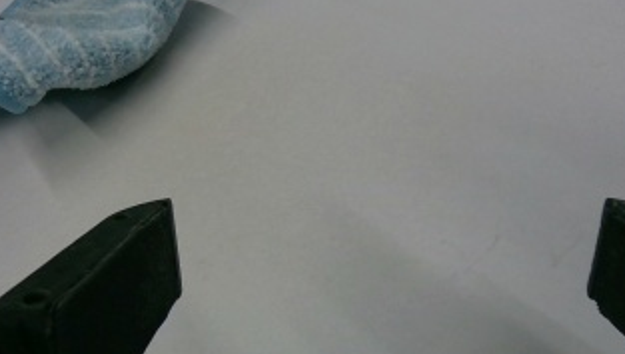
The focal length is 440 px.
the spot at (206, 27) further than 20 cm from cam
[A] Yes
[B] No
A
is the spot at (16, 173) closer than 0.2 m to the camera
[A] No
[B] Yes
A
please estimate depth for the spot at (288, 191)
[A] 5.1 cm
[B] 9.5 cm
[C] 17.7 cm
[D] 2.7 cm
C
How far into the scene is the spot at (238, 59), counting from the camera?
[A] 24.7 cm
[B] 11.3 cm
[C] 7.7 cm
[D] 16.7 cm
A
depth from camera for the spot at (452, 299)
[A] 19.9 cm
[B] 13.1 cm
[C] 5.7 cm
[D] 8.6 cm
B
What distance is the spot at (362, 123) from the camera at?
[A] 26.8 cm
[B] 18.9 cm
B
